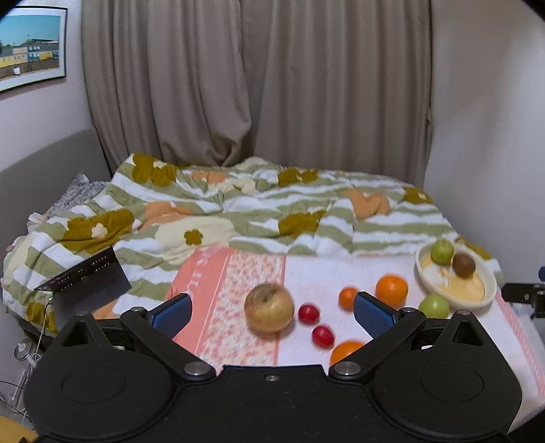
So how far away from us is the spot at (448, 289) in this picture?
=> 40.1 centimeters.
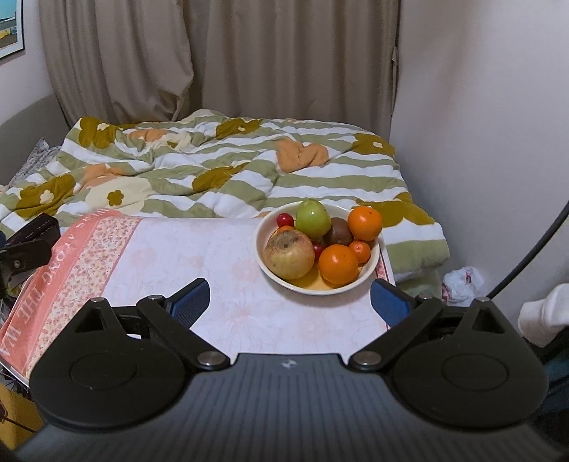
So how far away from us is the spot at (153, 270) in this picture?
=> 40.0 centimeters.
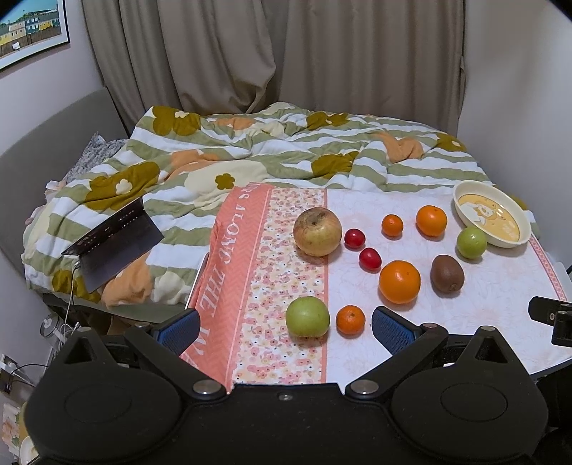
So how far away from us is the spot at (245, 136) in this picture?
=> 107.8 centimeters.
